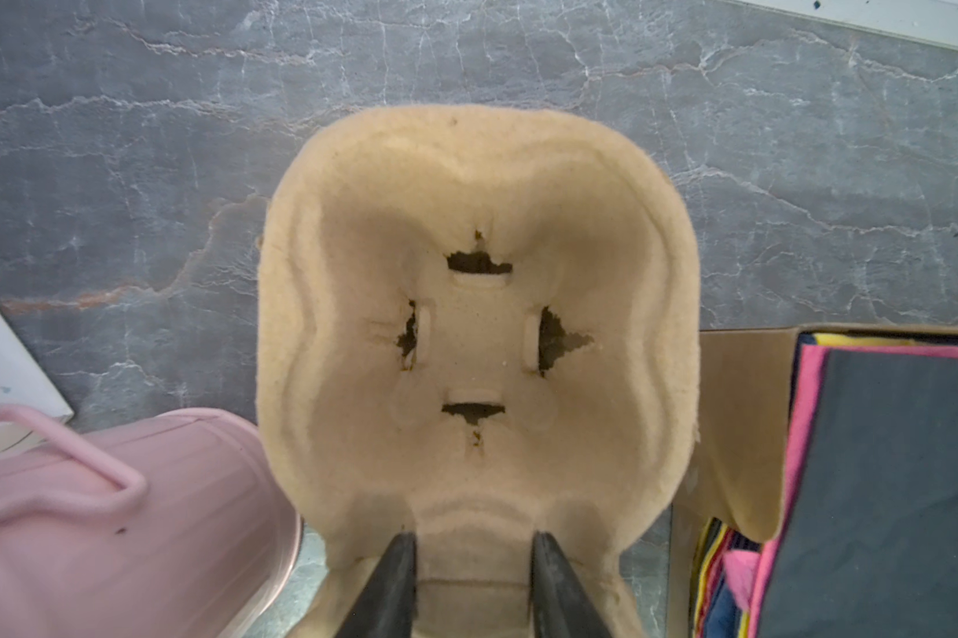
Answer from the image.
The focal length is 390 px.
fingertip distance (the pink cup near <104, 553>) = 3.4 inches
